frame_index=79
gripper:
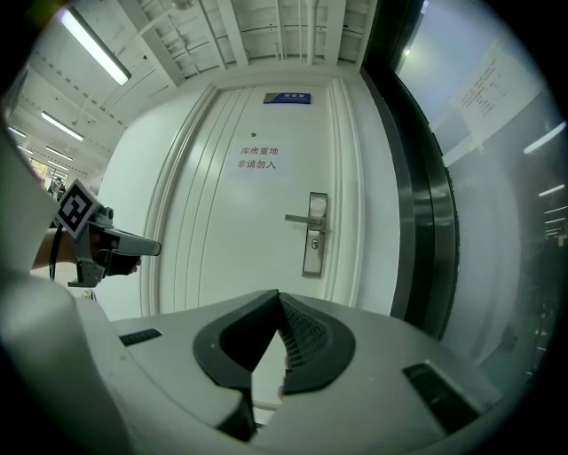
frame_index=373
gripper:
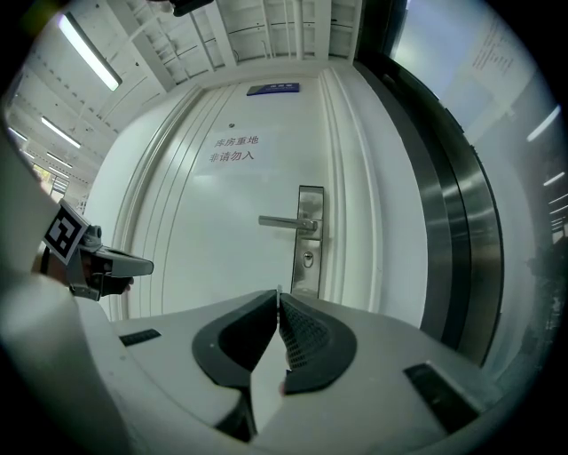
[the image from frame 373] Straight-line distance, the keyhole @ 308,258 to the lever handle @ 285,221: 11.4cm.
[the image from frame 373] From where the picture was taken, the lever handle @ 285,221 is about 29.2cm away.
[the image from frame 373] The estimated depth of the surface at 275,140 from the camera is 44.5cm.
